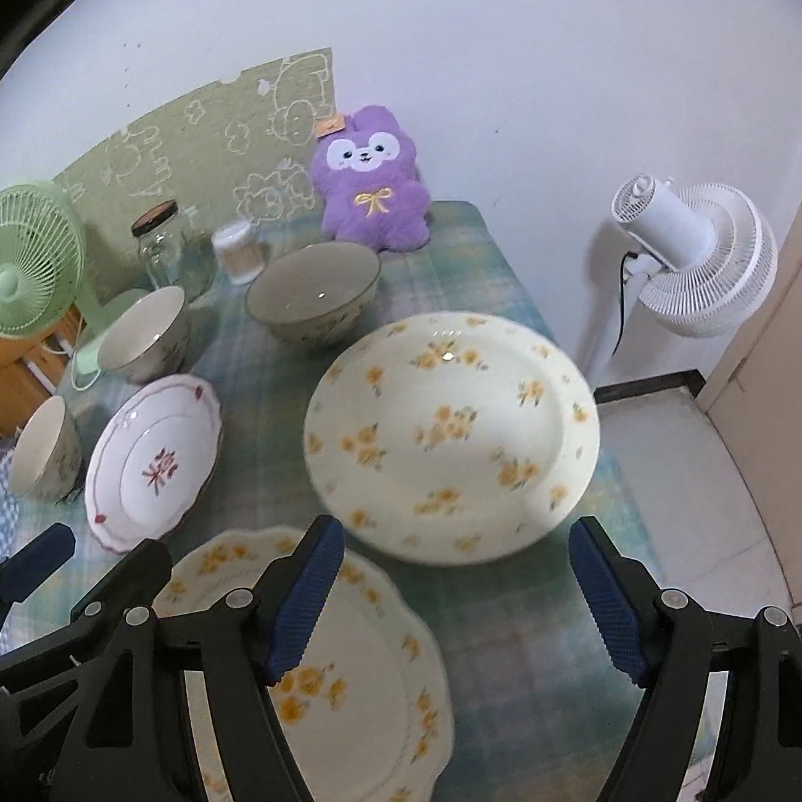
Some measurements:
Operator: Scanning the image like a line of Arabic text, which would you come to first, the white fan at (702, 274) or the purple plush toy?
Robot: The white fan
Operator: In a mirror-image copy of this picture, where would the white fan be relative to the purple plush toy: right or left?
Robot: Left
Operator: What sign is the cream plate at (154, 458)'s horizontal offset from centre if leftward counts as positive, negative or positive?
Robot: Positive
